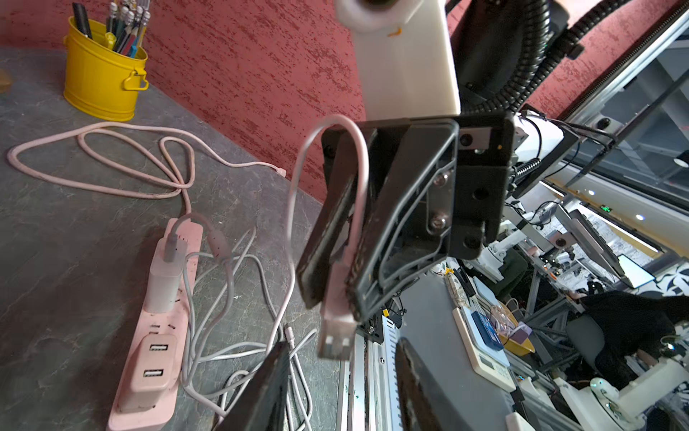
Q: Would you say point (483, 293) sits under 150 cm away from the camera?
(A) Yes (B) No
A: A
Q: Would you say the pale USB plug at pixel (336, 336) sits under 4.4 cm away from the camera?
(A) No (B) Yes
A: A
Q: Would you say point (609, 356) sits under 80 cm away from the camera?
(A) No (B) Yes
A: A
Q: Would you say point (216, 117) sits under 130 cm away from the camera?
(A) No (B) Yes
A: B
